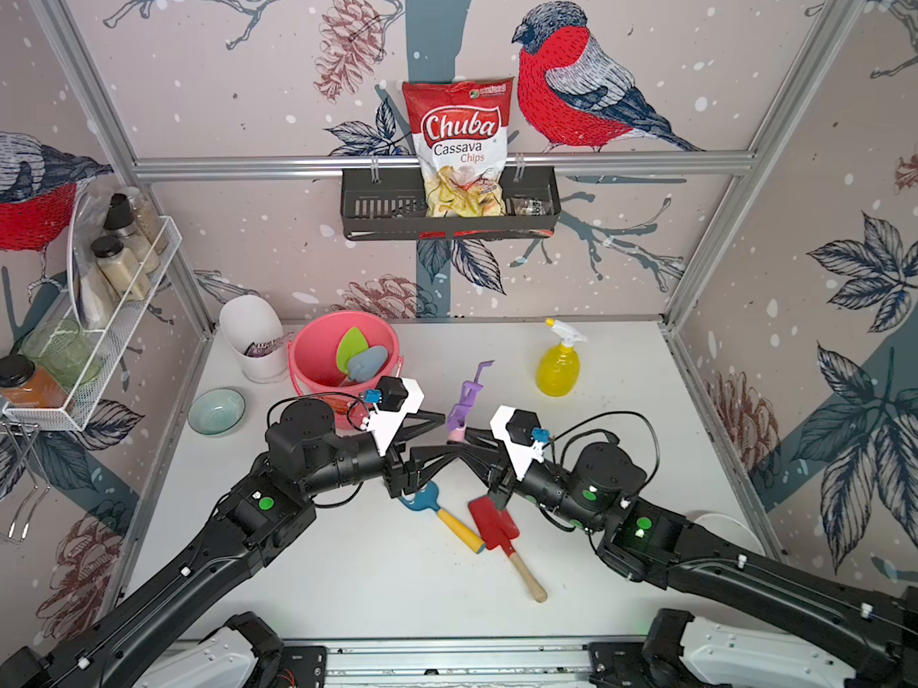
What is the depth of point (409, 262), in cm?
116.7
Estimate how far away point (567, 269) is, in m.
1.194
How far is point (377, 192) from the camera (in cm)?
96.1
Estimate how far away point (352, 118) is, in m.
0.916
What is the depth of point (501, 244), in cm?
114.5
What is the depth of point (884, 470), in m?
0.723
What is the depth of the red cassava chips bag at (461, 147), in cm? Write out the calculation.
True span ~ 15.8 cm
Edge pixels: (415, 147), (507, 147)
Apparent span = 507 - 415 = 92 px
Focal length ~ 490 px
Depth = focal length * true span / apparent span = 490 * 15.8 / 92 = 84.2 cm
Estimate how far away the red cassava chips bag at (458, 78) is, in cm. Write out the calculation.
True span ~ 18.3 cm
Edge pixels: (402, 81), (513, 76)
Apparent span = sqrt((513 - 402)**2 + (81 - 76)**2) = 111 px
Depth = focal length * true span / apparent span = 490 * 18.3 / 111 = 80.8 cm
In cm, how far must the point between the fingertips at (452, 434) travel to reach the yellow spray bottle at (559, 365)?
46.8
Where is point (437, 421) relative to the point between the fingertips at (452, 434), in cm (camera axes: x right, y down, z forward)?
-1.9, -1.5, 1.7
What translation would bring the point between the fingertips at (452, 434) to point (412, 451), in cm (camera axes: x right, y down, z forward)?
-5.2, 1.0, -6.6
